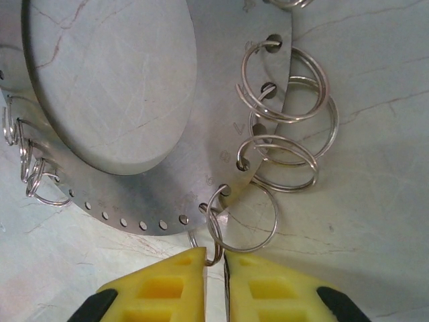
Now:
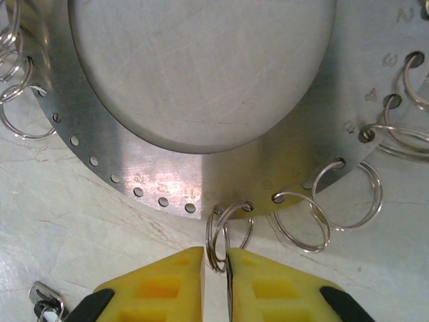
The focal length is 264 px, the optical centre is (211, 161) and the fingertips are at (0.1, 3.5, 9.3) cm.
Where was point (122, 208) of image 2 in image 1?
[116, 233]
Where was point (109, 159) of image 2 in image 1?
[95, 200]
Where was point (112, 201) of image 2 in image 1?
[108, 229]
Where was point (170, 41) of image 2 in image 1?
[84, 79]
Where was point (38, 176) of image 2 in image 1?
[63, 226]
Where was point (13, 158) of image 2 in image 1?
[46, 216]
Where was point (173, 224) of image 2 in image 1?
[153, 235]
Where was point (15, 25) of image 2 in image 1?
[10, 119]
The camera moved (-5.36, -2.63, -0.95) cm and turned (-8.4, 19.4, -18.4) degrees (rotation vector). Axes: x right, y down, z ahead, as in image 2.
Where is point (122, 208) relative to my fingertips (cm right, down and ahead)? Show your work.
In image 1: (116, 233)
Lens distortion: small
With the camera's turn undone = (116, 233) rotated by (8.4, -19.4, 18.4) degrees = (-16, 148)
Parallax in x = -16 - 122 = -138 px
Pixels from centre = -16 - 211 = -227 px
Depth = (focal length × move right - pixels from centre × move ahead) / parallax = (264 × (-5.36) - (-227) × (-0.95)) / (-138) = (-1415.04 - 215.65) / (-138) = -1630.69 / (-138) = 11.8 cm
Right of the camera = (x - centre x) × depth / focal length = (122 - 211) × 11.8 / 264 = -4.0 cm
Down from the camera = (y - centre y) × depth / focal length = (208 - 161) × 11.8 / 264 = 2.1 cm
Offset = (right, down, depth) - fingertips = (-4.0, 2.1, 11.8) - (0.1, 3.5, 9.3) = (-4.1, -1.4, 2.5) cm
Between the fingers? no
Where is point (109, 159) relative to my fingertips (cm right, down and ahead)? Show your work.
In image 1: (95, 200)
Lens distortion: small
With the camera's turn undone = (95, 200) rotated by (8.4, -19.4, 18.4) degrees = (-37, 101)
Parallax in x = -37 - 109 = -146 px
Pixels from centre = -37 - 211 = -248 px
Depth = (focal length × move right - pixels from centre × move ahead) / parallax = (264 × (-5.36) - (-248) × (-0.95)) / (-146) = (-1415.04 - 235.6) / (-146) = -1650.64 / (-146) = 11.3 cm
Right of the camera = (x - centre x) × depth / focal length = (109 - 211) × 11.3 / 264 = -4.4 cm
Down from the camera = (y - centre y) × depth / focal length = (159 - 161) × 11.3 / 264 = -0.1 cm
Offset = (right, down, depth) - fingertips = (-4.4, -0.1, 11.3) - (0.1, 3.5, 9.3) = (-4.5, -3.6, 2.0) cm
Between the fingers? no
